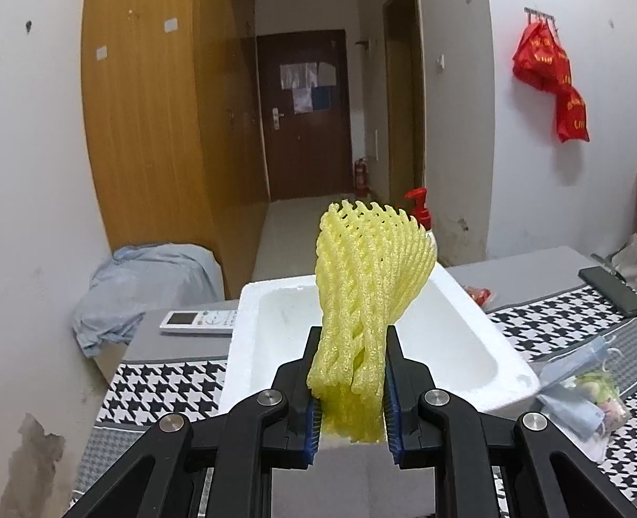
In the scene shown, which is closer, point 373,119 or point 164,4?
point 164,4

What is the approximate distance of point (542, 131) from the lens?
1.176 metres

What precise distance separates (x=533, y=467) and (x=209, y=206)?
1432mm

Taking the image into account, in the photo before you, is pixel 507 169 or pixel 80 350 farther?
pixel 507 169

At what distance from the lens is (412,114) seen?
8.187 feet

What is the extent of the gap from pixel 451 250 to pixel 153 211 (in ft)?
5.404

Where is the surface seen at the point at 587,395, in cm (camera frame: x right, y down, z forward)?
(28.5, 15.2, 23.6)

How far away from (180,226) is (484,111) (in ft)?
4.854

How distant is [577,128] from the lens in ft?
3.569

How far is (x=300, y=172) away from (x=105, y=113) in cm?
281.6

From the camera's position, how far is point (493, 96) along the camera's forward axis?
1129 mm

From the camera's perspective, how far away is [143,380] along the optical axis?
0.389 meters

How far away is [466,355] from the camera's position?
195 mm

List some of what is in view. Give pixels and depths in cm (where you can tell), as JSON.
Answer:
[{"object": "yellow foam net", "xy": [368, 302]}, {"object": "white foam box", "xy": [470, 344], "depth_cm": 19.3}]

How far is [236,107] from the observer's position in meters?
2.010

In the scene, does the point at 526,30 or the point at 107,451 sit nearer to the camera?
the point at 107,451

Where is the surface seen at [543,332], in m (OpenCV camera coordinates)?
(0.323, 0.111, 0.380)

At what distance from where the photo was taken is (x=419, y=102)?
2009 mm
